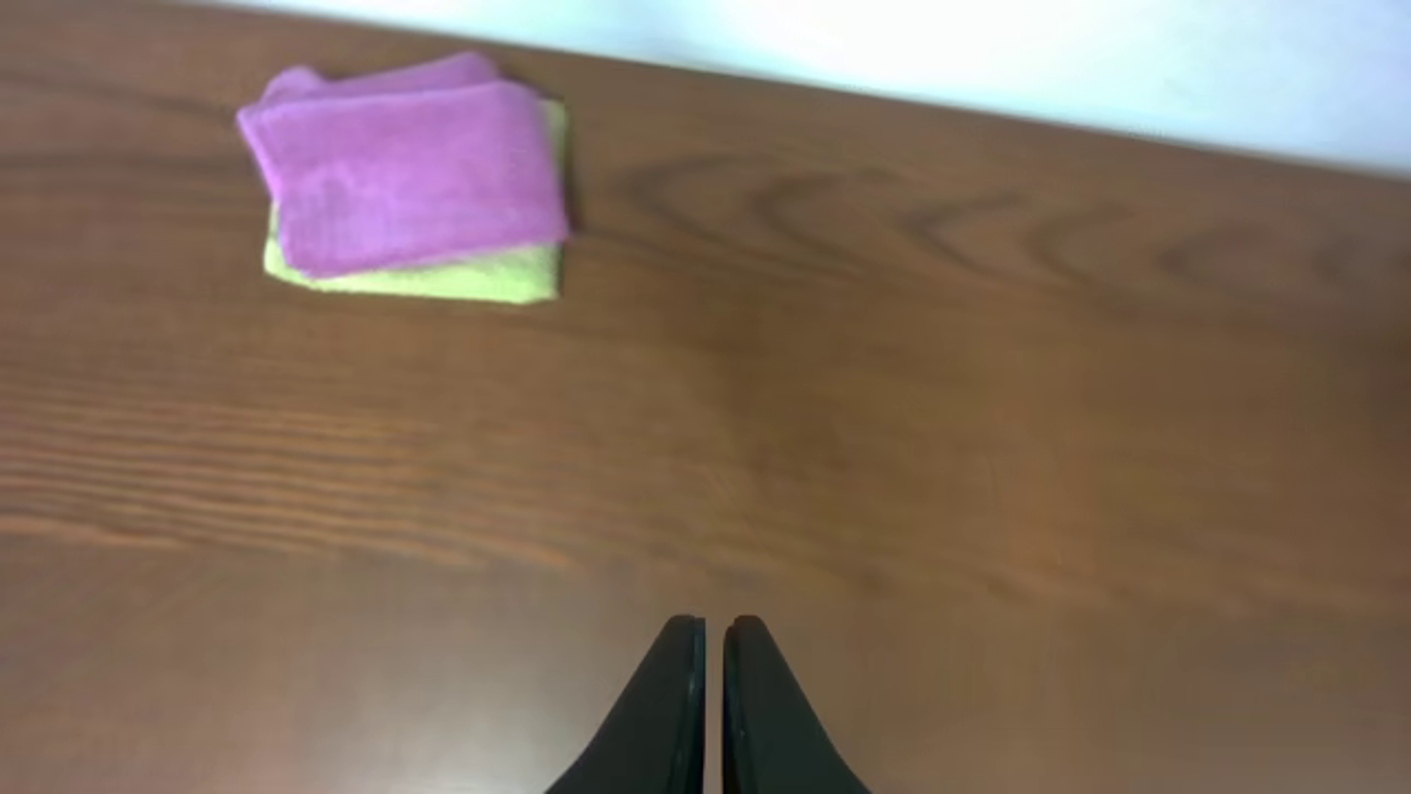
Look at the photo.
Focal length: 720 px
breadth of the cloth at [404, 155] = 10.5 centimetres
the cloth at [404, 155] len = 15.6 centimetres
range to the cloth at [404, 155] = 39.7 centimetres
